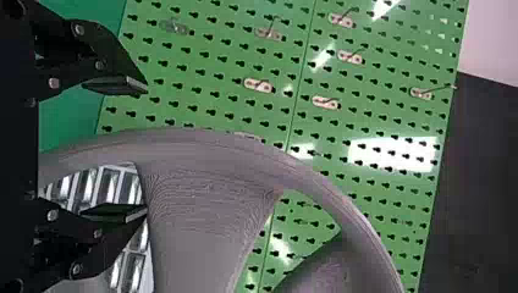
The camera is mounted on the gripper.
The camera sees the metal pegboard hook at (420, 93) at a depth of seven hundred eighty-eight millimetres.
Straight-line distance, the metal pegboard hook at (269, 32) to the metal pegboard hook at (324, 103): two hundred forty-seven millimetres.
